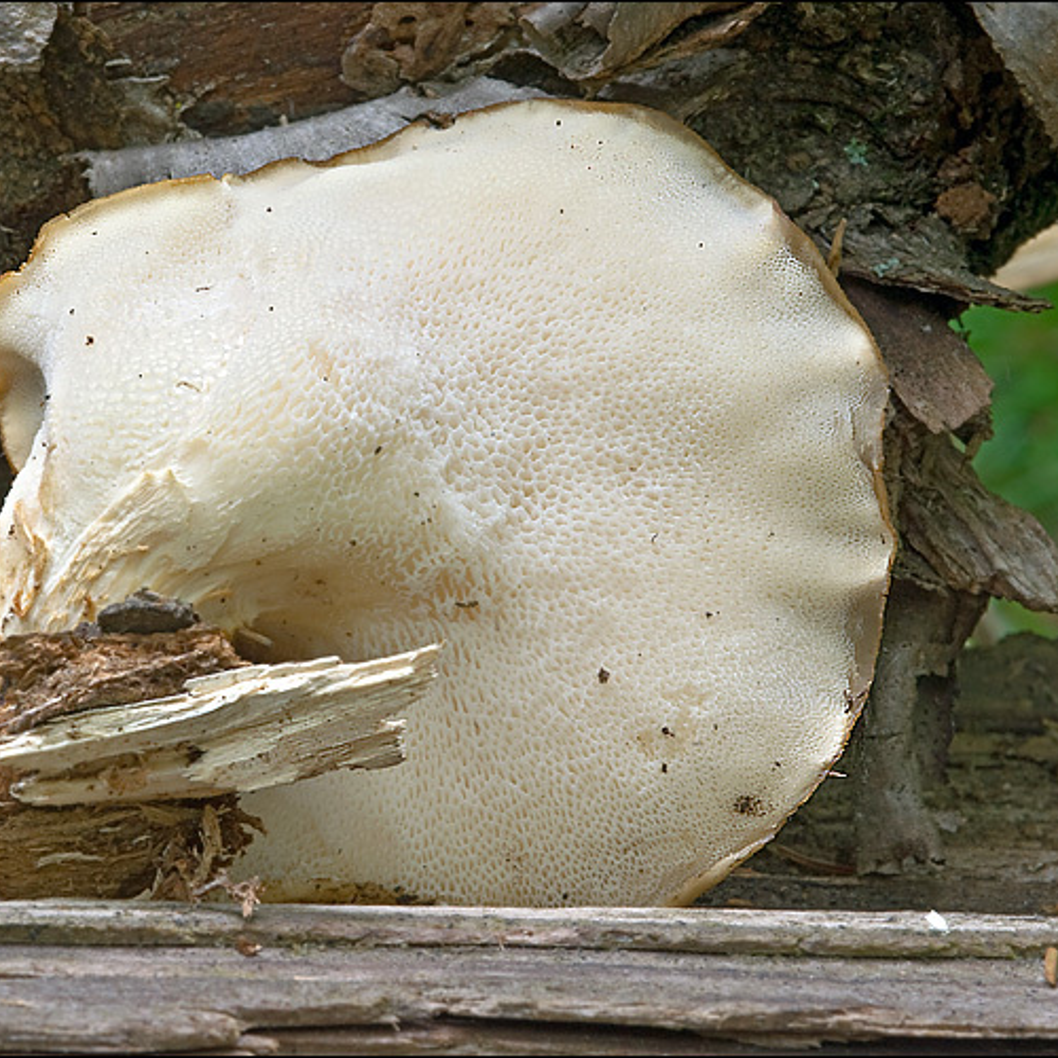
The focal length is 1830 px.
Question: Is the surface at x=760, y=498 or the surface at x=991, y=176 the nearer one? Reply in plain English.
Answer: The surface at x=760, y=498 is closer.

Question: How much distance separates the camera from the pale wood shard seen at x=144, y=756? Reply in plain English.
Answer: Estimated at 23.9 cm.

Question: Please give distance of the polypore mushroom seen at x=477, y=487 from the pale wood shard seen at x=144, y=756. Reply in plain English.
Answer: 6.2 cm or so.

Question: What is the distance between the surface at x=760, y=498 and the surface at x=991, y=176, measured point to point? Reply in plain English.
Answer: It comes to 8.5 cm.

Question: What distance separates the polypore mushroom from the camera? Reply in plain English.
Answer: 26.2 cm from the camera.

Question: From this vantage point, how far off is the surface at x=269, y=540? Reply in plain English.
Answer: 25.4 cm, roughly.

